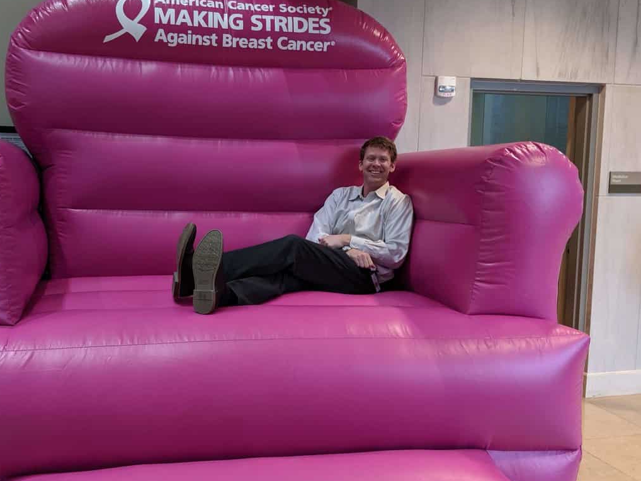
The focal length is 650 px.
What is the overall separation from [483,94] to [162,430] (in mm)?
2773

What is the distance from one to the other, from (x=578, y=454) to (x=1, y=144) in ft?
6.80

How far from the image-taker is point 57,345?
66.0 inches

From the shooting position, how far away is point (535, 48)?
3.68 m

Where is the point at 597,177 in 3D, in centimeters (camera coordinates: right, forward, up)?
(159, 390, 36)

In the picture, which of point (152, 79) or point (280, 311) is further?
point (152, 79)

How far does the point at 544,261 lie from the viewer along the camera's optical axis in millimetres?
2169

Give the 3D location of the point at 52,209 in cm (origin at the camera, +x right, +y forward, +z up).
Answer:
(-112, 261, 13)

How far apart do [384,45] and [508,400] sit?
174 centimetres

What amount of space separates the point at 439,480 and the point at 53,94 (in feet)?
6.67

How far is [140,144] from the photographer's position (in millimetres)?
2698

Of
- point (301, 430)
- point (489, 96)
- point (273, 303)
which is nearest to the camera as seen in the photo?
point (301, 430)

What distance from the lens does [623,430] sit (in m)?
3.46

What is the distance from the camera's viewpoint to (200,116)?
9.15 ft

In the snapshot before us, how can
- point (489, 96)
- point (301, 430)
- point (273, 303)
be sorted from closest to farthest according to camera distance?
1. point (301, 430)
2. point (273, 303)
3. point (489, 96)

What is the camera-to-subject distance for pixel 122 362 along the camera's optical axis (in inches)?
66.8

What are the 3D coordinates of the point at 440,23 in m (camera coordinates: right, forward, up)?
(0.63, 3.49, 1.15)

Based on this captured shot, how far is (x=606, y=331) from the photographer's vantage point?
4004 millimetres

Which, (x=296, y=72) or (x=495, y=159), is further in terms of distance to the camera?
(x=296, y=72)

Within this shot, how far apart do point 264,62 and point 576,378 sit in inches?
71.4

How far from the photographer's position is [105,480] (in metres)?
1.58

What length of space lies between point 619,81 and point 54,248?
3.22 meters
